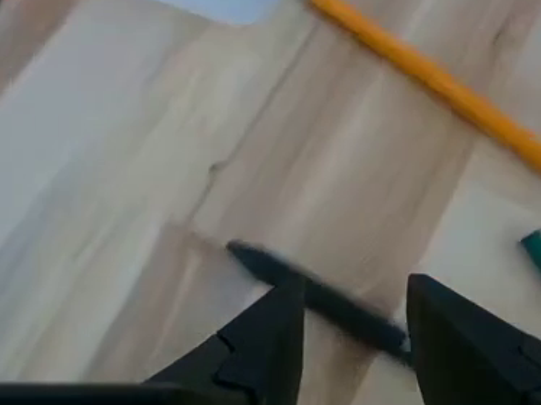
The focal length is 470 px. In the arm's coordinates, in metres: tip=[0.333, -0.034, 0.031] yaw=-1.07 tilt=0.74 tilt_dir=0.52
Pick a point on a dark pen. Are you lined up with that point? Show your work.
Dark pen: pixel (320, 304)
Where the gripper would land if lowered vertically: (350, 325)
Gap right in the image ≈ -0.010 m
Gap up in the image ≈ 0.007 m
Image right, in the arm's axes = (cos(yaw), sin(yaw)) = (cos(-1.07), sin(-1.07)) = (0.480, -0.877)
Image up, in the arm's axes = (-sin(yaw), cos(yaw)) = (0.877, 0.480)
Move = gap right · image right + gap up · image up = -0.010 · (0.480, -0.877) + 0.007 · (0.877, 0.480) = (0.001, 0.012) m
Target = tip + move = (0.333, -0.034) + (0.001, 0.012) = (0.334, -0.022) m
Distance to move = √(0.001² + 0.012²) = 0.012 m
Lined up (within 0.02 m)? 0.012 < 0.02, so yes
